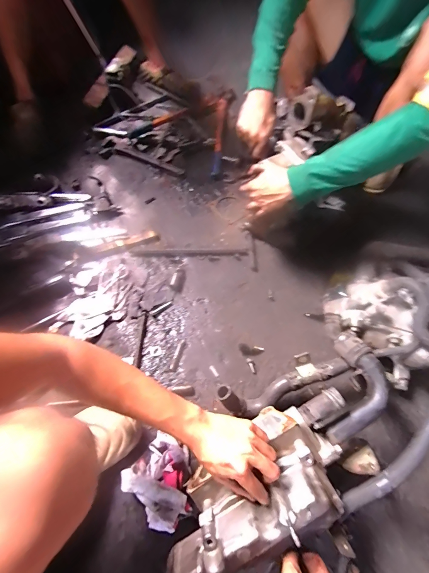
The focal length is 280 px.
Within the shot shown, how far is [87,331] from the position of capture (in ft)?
2.189

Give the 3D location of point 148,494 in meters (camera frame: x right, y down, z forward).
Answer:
(-0.114, 0.357, 0.484)

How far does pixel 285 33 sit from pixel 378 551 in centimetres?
108.7

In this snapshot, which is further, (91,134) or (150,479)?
(91,134)

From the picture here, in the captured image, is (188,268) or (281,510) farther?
(188,268)

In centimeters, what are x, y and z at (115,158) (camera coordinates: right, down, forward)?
(-35.7, -46.2, 101.8)

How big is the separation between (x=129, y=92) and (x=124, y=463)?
130.1 centimetres

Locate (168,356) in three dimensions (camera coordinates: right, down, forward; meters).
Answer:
(-0.108, 0.164, 0.660)

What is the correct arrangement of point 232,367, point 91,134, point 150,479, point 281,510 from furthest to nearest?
1. point 91,134
2. point 232,367
3. point 150,479
4. point 281,510

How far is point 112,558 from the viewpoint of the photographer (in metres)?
0.478

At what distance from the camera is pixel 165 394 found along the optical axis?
0.408 m

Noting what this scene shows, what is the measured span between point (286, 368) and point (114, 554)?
0.466m

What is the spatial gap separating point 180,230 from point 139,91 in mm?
834

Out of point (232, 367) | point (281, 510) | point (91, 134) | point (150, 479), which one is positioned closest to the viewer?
point (281, 510)

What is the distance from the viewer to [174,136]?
3.491 feet

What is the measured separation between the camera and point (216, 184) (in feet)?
3.176

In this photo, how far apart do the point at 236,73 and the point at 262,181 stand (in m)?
1.147

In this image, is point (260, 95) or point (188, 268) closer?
point (260, 95)

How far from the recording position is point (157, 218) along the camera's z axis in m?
0.879

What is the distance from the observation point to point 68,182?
92.4cm

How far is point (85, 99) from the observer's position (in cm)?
110.9

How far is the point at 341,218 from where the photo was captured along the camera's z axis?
0.933 metres

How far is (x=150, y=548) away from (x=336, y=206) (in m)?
0.935
